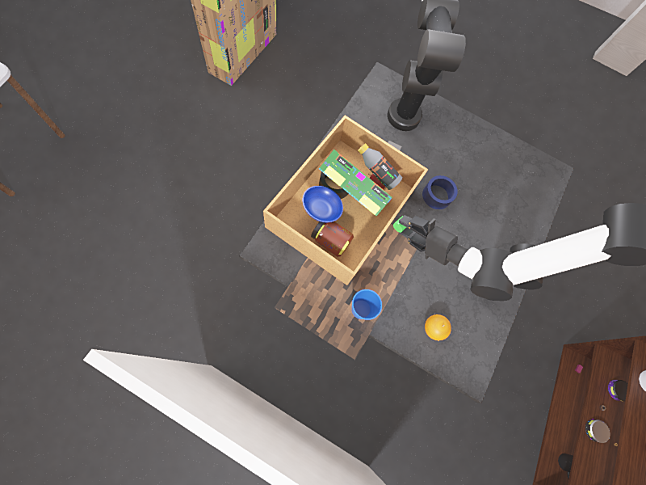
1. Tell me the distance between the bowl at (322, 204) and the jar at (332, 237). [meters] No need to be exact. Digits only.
0.11
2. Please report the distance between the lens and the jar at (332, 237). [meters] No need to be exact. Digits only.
1.08
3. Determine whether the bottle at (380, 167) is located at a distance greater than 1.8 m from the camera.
no
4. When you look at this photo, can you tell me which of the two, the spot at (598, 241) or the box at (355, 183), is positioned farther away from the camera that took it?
box at (355, 183)
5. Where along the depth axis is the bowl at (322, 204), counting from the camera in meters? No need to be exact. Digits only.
1.12
